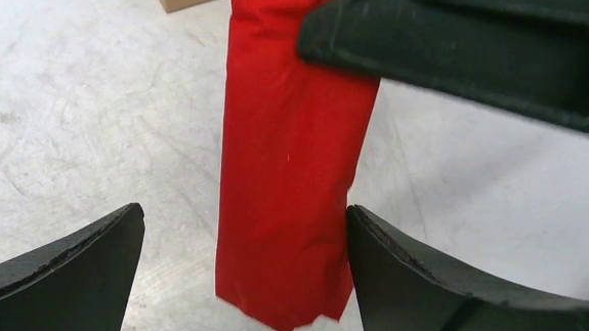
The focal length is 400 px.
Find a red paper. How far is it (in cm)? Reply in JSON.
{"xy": [296, 116], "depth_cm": 12.7}
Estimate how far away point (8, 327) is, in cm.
7.0
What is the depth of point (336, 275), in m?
0.14
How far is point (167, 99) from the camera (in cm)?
43.4
